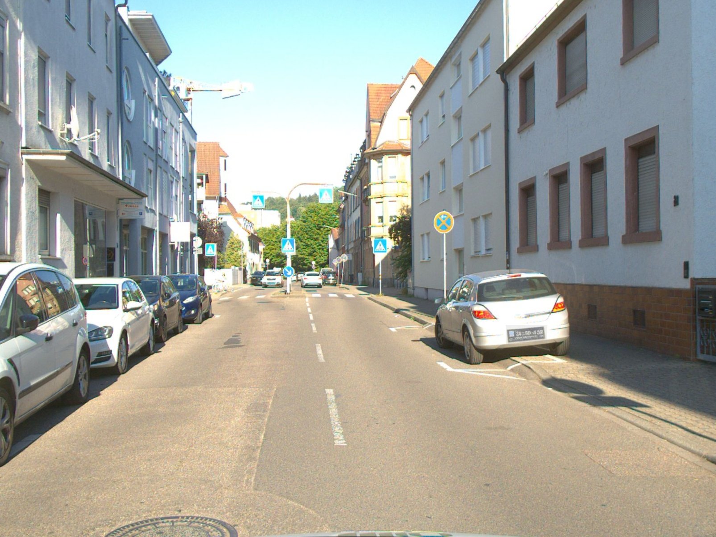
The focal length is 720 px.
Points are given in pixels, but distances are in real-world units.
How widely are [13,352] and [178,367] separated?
597 cm

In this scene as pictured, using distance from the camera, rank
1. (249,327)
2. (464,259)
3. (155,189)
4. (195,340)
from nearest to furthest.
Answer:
(195,340)
(249,327)
(464,259)
(155,189)

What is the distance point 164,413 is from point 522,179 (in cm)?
1395

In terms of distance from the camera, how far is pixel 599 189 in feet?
49.5

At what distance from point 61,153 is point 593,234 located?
14173mm

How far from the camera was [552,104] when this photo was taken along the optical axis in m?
17.3

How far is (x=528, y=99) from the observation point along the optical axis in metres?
19.8

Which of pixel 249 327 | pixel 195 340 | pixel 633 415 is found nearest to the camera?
pixel 633 415

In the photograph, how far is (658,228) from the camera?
12308 millimetres

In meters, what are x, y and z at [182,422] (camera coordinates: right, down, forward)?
(-1.81, 1.51, 7.45)

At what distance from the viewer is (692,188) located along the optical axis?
11239 millimetres

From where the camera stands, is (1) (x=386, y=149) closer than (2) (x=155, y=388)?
No

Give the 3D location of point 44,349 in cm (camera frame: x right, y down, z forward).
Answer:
(-304, 75, 702)

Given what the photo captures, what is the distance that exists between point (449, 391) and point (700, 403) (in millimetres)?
2948

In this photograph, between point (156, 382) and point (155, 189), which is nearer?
point (156, 382)

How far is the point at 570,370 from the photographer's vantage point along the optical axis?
35.4 feet

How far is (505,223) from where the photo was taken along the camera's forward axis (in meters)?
21.9

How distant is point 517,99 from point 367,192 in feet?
140

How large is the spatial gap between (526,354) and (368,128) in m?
54.7

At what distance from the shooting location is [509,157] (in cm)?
2079

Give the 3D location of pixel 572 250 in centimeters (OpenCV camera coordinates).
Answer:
(481, -37, 1622)

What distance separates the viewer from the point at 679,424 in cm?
729

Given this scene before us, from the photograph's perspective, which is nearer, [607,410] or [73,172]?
[607,410]
